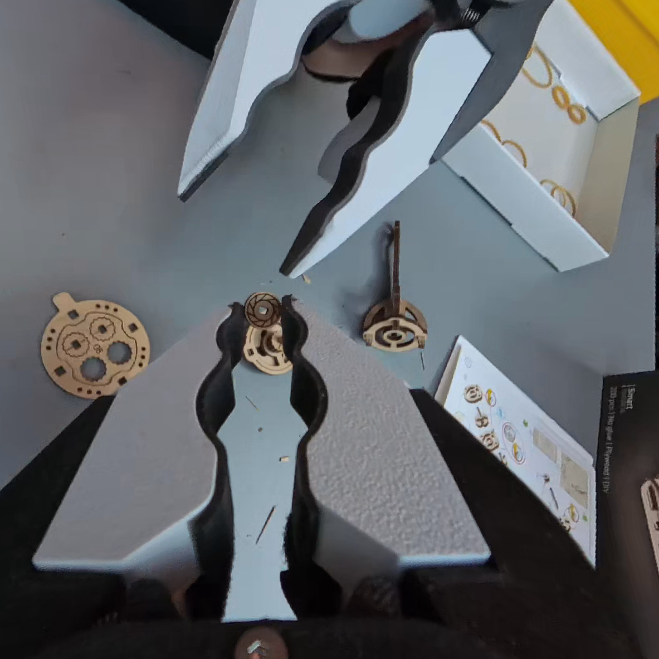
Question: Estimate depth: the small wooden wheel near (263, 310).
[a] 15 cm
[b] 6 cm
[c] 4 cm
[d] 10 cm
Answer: [a]

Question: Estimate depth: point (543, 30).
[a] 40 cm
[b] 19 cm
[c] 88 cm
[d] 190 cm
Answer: [a]

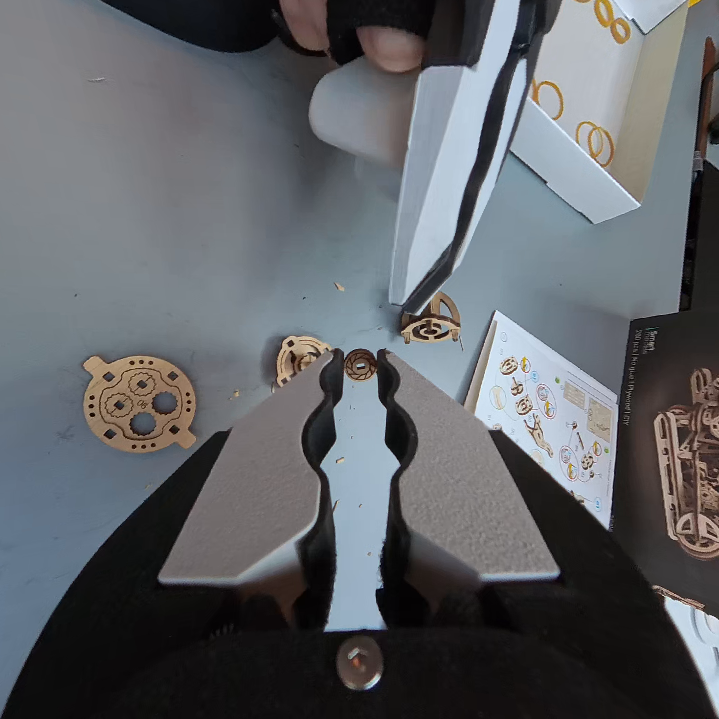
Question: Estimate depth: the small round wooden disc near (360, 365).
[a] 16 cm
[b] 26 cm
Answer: [a]

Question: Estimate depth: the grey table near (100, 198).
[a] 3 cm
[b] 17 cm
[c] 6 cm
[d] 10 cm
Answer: [b]

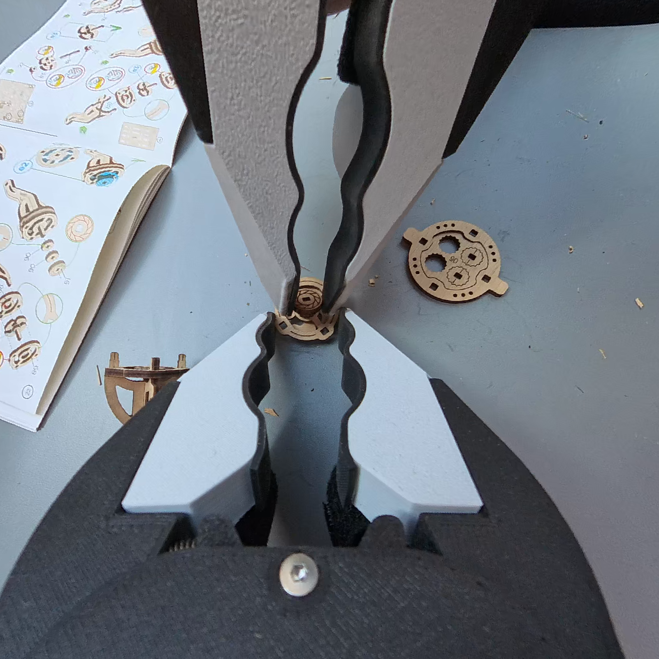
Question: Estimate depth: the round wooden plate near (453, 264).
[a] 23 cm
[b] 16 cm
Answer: [b]

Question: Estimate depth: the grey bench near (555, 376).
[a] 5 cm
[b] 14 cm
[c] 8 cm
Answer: [b]

